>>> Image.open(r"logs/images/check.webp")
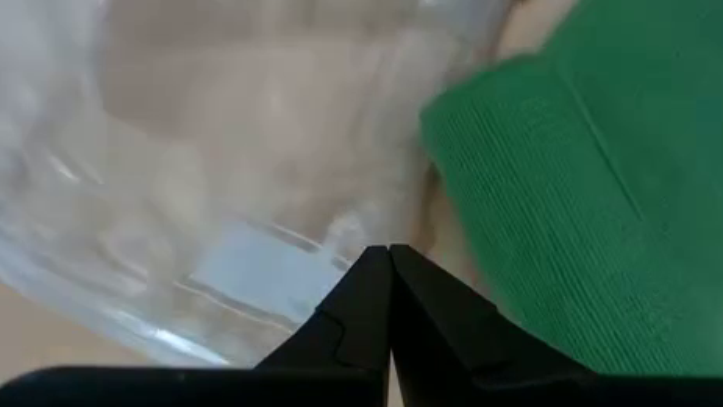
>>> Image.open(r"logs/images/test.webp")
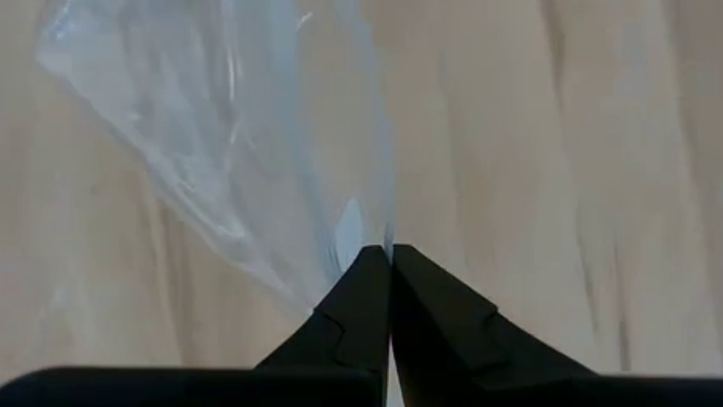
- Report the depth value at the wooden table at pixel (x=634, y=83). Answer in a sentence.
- The distance between the camera and the wooden table at pixel (x=634, y=83) comes out to 7.9 inches.
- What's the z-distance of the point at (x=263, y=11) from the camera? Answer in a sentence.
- The camera sees the point at (x=263, y=11) at a depth of 8.3 inches.
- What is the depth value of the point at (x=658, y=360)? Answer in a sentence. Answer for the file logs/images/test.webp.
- From the look of it, the point at (x=658, y=360) is 8.1 inches from the camera.
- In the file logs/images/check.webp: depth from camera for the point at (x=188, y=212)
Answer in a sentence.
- Relative to the camera, the point at (x=188, y=212) sits at a depth of 6.3 inches.
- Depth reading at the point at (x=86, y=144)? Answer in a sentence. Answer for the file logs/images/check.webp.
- The point at (x=86, y=144) appears at a camera distance of 6.3 inches.
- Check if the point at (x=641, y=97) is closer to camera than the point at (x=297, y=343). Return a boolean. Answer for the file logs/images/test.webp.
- false
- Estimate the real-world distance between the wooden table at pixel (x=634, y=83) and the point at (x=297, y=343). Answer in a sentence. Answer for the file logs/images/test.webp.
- Measured point to point, the wooden table at pixel (x=634, y=83) and the point at (x=297, y=343) are 7.4 inches apart.
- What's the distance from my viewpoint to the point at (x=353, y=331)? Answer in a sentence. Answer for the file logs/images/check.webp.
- The point at (x=353, y=331) has a depth from the camera of 2.7 inches.
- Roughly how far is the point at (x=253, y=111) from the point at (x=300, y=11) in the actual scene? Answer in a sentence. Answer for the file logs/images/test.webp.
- The point at (x=253, y=111) and the point at (x=300, y=11) are 1.8 inches apart.
